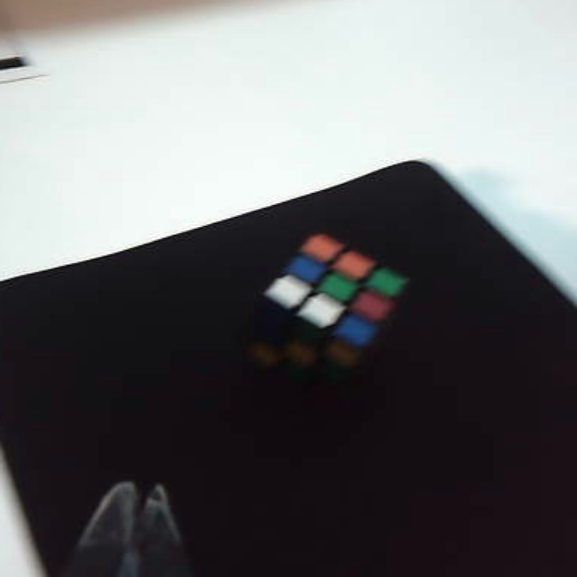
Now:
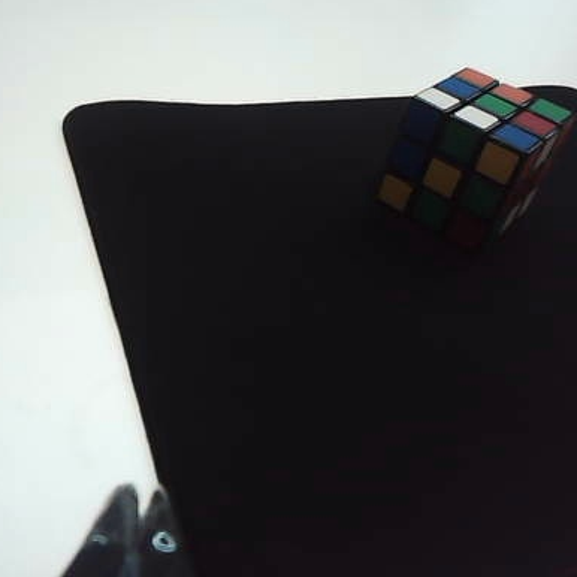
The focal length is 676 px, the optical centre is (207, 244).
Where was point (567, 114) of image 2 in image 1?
[400, 283]
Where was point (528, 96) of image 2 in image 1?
[367, 266]
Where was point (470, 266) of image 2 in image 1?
[331, 424]
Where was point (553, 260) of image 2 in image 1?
[400, 397]
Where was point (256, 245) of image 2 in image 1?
[143, 446]
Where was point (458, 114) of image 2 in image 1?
[303, 310]
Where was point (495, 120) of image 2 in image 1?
[337, 309]
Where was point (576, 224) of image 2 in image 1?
[420, 346]
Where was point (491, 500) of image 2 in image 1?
out of view
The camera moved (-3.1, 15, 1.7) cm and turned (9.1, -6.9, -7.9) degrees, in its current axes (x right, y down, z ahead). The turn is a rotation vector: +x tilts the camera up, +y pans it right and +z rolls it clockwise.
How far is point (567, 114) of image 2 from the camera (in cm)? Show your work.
Match in image 1: (400, 283)
Lens distortion: small
With the camera's turn undone = (400, 283) rotated by (-9.1, 6.9, 7.9) degrees = (482, 431)
Disparity in y = 431 - 114 = 317 px
Pixels from centre = 431 - 244 = 187 px
Depth = (focal length · move down - pixels from centre · move ahead) / disparity = (676 · 15 - 187 · 1.7) / 317 = (10140 - 317.9) / 317 = 9822.1 / 317 = 31.0 cm
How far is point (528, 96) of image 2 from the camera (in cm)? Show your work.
Match in image 1: (367, 266)
Lens distortion: small
With the camera's turn undone = (367, 266) rotated by (-9.1, 6.9, 7.9) degrees = (448, 407)
Disparity in y = 407 - 96 = 311 px
Pixels from centre = 407 - 244 = 163 px
Depth = (focal length · move down - pixels from centre · move ahead) / disparity = (676 · 15 - 163 · 1.7) / 311 = (10140 - 277.1) / 311 = 9862.9 / 311 = 31.7 cm
